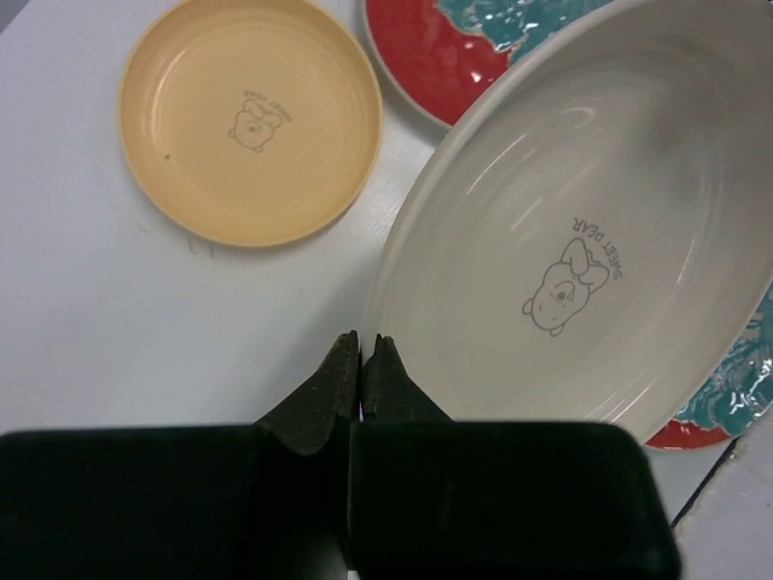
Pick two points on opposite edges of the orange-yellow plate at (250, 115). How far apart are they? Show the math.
Real size: about 19.8 cm
Opposite edges: (120, 123), (379, 123)
Size in pixels = 379 - 120 = 259 px
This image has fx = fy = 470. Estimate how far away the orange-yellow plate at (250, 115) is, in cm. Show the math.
Depth = focal length * real size / size in pixels = 470 * 19.8 / 259 = 35.9 cm
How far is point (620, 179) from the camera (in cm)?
17.2
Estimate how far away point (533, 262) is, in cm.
17.2
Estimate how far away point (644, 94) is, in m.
0.154
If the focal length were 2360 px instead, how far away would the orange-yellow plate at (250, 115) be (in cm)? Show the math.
Depth = focal length * real size / size in pixels = 2360 * 19.8 / 259 = 180.4 cm
